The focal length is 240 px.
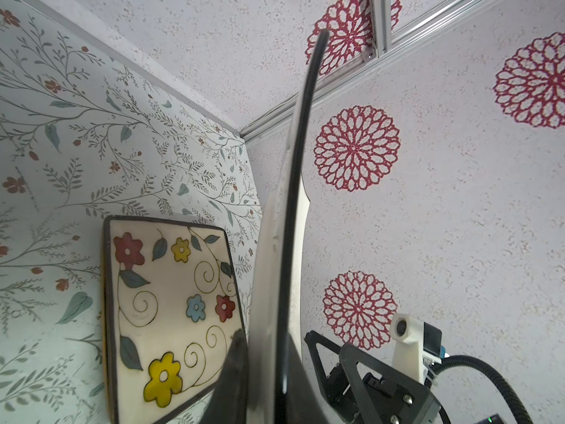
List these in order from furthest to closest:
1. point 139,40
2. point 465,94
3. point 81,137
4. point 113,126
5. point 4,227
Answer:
point 465,94, point 139,40, point 113,126, point 81,137, point 4,227

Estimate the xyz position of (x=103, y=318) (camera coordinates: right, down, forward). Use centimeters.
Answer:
(-19.5, 10.8, 24.3)

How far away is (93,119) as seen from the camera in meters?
0.302

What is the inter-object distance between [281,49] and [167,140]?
0.315 metres

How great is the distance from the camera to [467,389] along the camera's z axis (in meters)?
0.506

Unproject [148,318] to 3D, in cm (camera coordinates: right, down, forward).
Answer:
(-15.9, 11.7, 26.9)

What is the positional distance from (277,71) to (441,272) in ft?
1.856

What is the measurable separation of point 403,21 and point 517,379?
2.342 feet

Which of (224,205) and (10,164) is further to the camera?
(224,205)

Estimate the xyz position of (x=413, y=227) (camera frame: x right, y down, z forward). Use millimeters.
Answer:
(294, 34, 563)

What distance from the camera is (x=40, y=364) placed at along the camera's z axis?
192 millimetres

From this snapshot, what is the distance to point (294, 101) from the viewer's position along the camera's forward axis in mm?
670

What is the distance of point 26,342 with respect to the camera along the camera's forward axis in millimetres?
188

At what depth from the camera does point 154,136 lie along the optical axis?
38.9 cm

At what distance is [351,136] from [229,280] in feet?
1.512

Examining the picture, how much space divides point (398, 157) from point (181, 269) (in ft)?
1.733

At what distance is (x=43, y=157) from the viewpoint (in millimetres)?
238

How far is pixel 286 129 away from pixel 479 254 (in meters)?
0.537

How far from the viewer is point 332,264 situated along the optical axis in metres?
0.633

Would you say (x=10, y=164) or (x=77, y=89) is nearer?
(x=10, y=164)

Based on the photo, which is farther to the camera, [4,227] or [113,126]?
[113,126]

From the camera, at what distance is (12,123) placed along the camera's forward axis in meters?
0.222

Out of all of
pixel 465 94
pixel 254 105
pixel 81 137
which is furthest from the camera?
pixel 254 105
